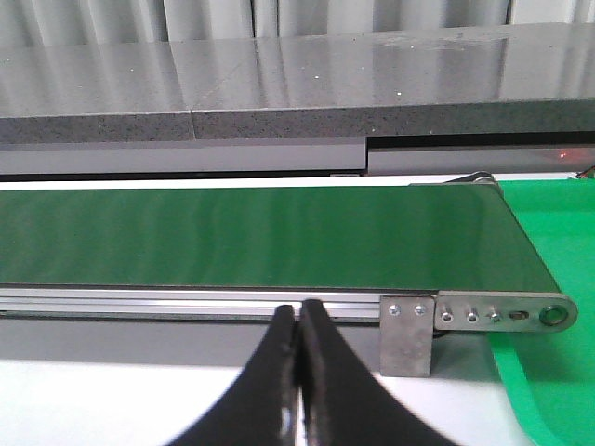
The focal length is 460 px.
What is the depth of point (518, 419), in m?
0.247
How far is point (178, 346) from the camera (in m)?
0.356
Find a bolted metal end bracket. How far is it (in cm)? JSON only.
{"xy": [405, 315], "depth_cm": 29.0}
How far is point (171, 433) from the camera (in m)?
0.289
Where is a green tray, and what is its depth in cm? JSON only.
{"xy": [546, 371], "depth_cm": 30.8}
